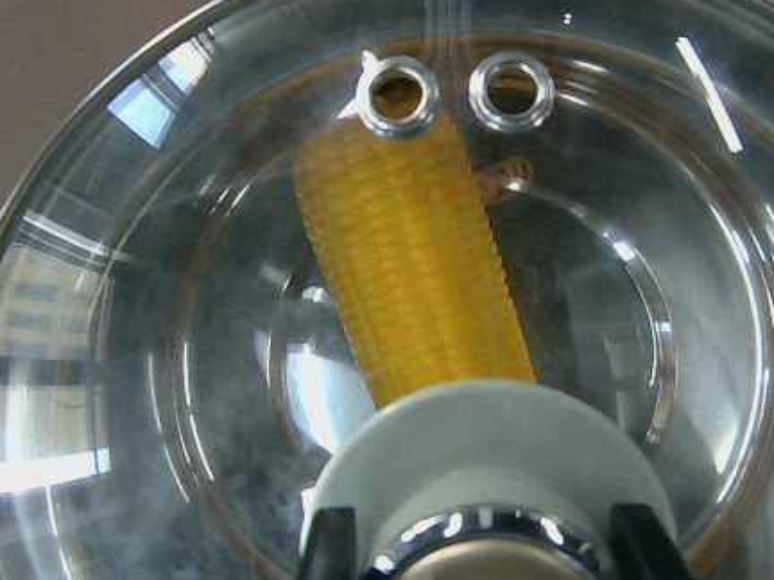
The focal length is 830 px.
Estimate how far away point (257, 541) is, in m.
0.267
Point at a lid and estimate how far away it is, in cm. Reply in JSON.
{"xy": [601, 178], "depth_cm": 25.9}
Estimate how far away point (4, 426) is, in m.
0.193
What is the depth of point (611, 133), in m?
0.242
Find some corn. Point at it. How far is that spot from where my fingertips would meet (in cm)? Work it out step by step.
Where the fingertips would meet: pixel (482, 550), depth ≈ 16.0 cm
Corn: pixel (393, 213), depth ≈ 21.4 cm
Forward = object depth − fingertip depth = 21.4 − 16.0 = 5.4 cm
Right of the fingertips ≈ -1.9 cm
Down from the fingertips ≈ -6.7 cm
Distance = √(forward² + right² + down²) = √(5.4² + (-1.9)² + (-6.7)²) = 8.8 cm
